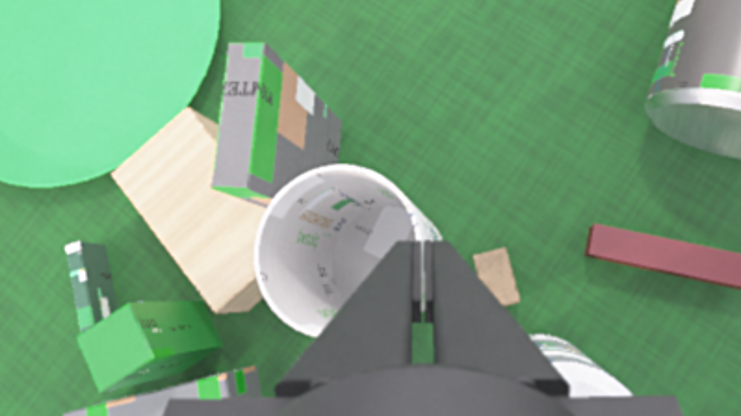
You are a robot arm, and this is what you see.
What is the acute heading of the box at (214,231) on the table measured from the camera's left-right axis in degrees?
49°.
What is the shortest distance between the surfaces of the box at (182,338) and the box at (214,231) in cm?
1.6 cm.
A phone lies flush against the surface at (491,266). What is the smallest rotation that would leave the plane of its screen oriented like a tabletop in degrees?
0°.
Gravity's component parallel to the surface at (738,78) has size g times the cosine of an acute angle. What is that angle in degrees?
75°.
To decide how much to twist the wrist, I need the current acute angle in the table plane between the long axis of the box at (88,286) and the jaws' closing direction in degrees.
72°.
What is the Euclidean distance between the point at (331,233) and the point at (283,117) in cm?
7.7 cm.
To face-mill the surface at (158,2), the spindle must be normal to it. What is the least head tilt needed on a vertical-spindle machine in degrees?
0°.
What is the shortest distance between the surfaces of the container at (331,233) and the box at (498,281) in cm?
1.6 cm.
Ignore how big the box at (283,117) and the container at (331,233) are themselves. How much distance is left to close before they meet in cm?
0.6 cm.
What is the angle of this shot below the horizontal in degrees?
75°.
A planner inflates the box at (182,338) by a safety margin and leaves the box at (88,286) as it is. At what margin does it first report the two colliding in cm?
2.0 cm.
